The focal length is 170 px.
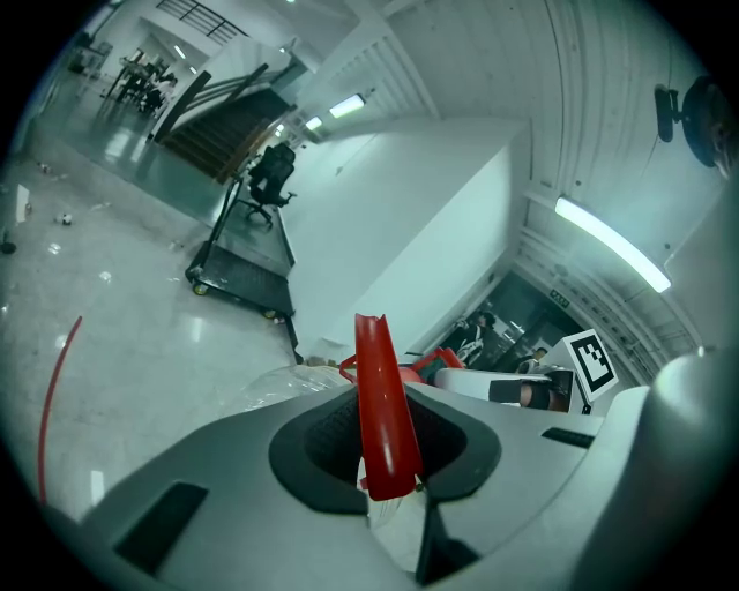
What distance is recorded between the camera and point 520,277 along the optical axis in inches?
112.97

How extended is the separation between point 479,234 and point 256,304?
2.07 metres

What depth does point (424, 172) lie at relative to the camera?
49.37 inches

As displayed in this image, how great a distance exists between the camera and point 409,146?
1531mm

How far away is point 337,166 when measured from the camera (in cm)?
234.5

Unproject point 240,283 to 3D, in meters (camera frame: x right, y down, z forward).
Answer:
(-1.139, -0.088, 1.234)

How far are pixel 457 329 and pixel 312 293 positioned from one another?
2.44 m

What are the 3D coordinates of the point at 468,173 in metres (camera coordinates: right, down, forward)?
(0.637, -0.852, 1.012)

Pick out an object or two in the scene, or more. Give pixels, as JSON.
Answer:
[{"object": "red handle", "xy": [385, 421]}]

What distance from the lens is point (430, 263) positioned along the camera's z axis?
4.392 feet

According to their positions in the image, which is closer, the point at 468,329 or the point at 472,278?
the point at 472,278

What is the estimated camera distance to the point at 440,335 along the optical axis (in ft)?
9.36

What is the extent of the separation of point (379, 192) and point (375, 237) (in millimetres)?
551

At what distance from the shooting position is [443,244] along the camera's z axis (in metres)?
1.28

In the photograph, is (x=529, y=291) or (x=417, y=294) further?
(x=529, y=291)

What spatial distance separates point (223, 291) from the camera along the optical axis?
40.97 inches

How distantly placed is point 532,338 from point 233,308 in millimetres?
4150

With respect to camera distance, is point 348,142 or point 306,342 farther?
point 348,142
